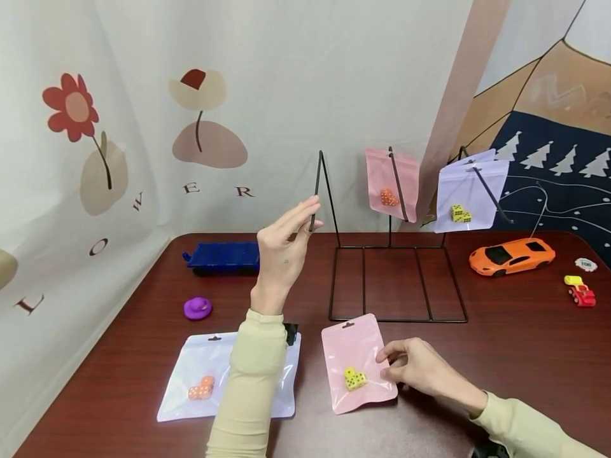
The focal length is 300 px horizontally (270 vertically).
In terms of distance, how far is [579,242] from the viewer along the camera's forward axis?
60.6 centimetres

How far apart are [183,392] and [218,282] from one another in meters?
0.239

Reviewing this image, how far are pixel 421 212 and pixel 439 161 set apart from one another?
155mm

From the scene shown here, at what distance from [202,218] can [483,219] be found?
2.048 feet

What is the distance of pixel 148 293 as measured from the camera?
2.183 ft

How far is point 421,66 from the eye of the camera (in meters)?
0.440

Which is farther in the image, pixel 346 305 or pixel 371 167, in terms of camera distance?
pixel 346 305

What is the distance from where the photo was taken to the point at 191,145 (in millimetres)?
609

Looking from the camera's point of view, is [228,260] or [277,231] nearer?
[277,231]

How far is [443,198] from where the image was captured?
46.9 centimetres

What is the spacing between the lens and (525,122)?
0.493 metres

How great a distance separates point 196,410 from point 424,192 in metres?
0.587

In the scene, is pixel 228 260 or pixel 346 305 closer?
pixel 346 305

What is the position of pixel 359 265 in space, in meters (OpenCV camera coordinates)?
(0.121, 0.090, 0.664)

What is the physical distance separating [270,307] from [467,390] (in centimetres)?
27.0

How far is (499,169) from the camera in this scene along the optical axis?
0.423 metres

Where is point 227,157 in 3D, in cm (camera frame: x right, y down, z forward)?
(-15.1, -15.8, 62.1)

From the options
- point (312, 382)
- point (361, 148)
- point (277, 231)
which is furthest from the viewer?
point (361, 148)

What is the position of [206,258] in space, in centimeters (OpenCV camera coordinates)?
(-20.9, 6.9, 67.9)

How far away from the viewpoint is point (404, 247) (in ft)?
2.204

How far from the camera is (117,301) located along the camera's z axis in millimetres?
637

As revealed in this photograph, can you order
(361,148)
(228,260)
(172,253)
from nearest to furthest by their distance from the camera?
(361,148) → (228,260) → (172,253)

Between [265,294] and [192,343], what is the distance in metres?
0.256
